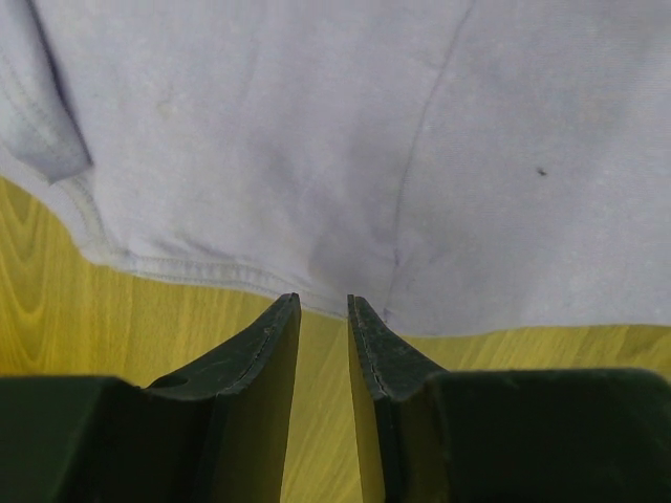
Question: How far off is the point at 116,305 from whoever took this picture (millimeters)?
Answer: 213

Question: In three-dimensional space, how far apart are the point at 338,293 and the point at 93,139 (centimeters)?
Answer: 12.6

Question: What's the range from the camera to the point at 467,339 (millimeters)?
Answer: 175

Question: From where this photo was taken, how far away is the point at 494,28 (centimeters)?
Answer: 13.0

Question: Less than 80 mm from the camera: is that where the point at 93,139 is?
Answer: No.

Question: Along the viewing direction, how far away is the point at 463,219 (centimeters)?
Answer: 15.5

